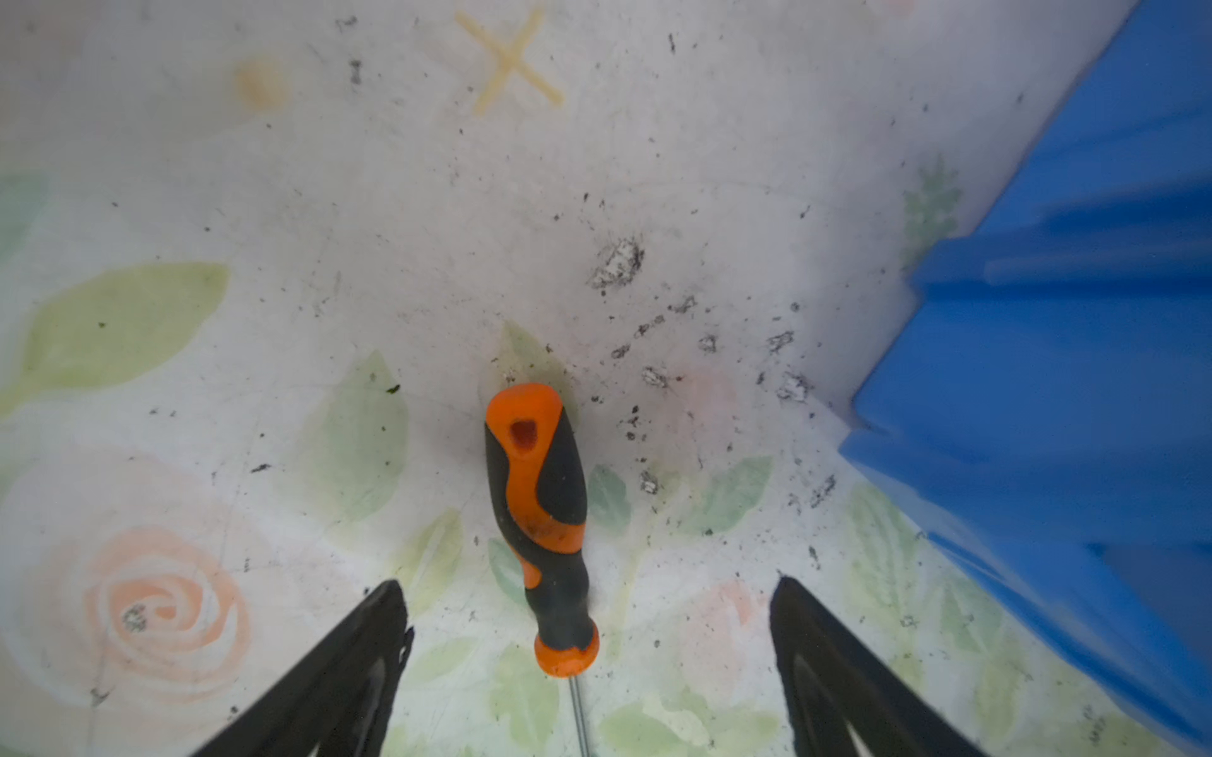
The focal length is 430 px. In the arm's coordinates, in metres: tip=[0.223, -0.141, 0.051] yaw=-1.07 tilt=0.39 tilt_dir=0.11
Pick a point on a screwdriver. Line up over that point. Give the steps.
Screwdriver: at (541, 525)
Spot straight below the gripper: (577, 559)
Gap right in the image ≈ -0.009 m
Gap up in the image ≈ 0.011 m
Image right, in the arm's axes = (cos(yaw), sin(yaw)) = (cos(-1.07), sin(-1.07)) = (0.480, -0.877)
Image up, in the arm's axes = (-sin(yaw), cos(yaw)) = (0.877, 0.480)
Move = gap right × image right + gap up × image up = -0.009 × (0.480, -0.877) + 0.011 × (0.877, 0.480) = (0.005, 0.013) m
Goal = tip + move = (0.223, -0.141) + (0.005, 0.013) = (0.228, -0.128) m
Distance to move = √(0.005² + 0.013²) = 0.014 m
Already lined up (within 0.02 m)? 0.014 < 0.02, so yes
